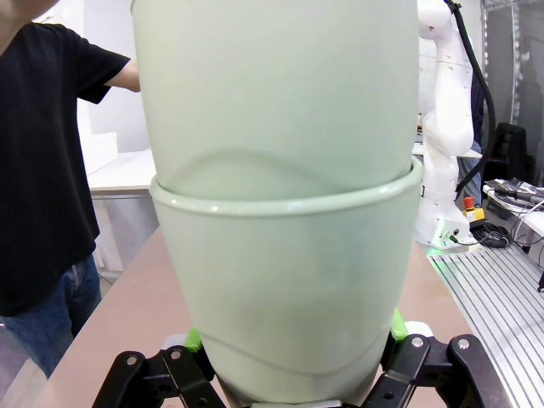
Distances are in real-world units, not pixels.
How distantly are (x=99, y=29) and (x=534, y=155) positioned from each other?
4.222 metres

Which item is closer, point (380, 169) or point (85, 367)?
point (380, 169)

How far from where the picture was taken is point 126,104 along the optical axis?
200.0 centimetres

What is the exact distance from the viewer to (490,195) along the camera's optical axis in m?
1.016

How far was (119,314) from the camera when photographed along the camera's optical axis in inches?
17.23

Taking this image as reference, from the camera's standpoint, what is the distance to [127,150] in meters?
2.076

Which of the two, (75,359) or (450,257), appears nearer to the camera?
(75,359)

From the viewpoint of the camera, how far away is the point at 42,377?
1.125 m

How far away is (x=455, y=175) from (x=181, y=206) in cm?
91.7

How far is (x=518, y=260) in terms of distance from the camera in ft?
2.467

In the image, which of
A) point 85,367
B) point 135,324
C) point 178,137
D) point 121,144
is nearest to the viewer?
point 178,137

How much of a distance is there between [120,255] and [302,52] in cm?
228.9

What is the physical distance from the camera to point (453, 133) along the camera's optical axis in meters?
0.686

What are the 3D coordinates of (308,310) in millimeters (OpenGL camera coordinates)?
(8, -24, -71)

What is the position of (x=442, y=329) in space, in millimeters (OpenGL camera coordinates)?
(251, -178, -386)

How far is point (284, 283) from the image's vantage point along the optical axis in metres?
0.067

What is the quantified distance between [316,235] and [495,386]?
2.80 inches

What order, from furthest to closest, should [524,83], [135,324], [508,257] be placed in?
[524,83], [508,257], [135,324]

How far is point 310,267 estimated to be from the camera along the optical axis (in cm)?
6.6

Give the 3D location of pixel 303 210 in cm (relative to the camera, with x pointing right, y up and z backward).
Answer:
(0.6, 0.0, -6.0)

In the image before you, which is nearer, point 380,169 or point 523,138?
point 380,169

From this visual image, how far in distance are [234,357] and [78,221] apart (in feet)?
2.178

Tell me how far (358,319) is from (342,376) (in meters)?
0.025
